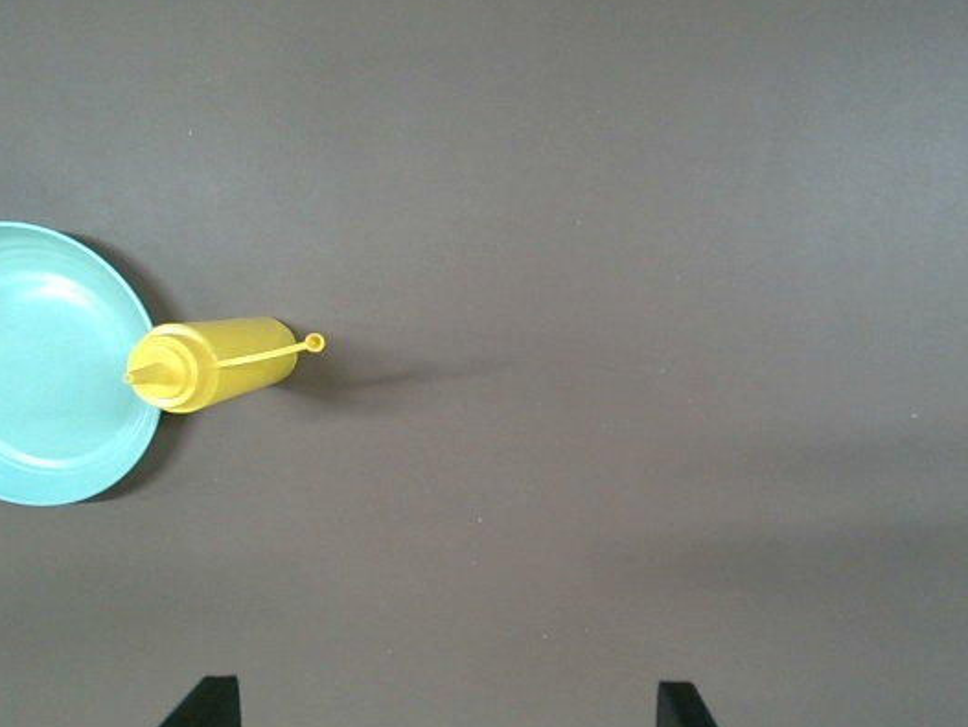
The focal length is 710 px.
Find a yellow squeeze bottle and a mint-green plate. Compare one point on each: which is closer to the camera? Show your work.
Yellow squeeze bottle: pixel (192, 365), depth ≈ 37.1 cm
Mint-green plate: pixel (24, 324), depth ≈ 50.7 cm
Comparison: 37.1 < 50.7
Answer: yellow squeeze bottle
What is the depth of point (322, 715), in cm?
56.8
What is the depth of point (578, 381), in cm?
50.7
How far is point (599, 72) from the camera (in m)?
0.469
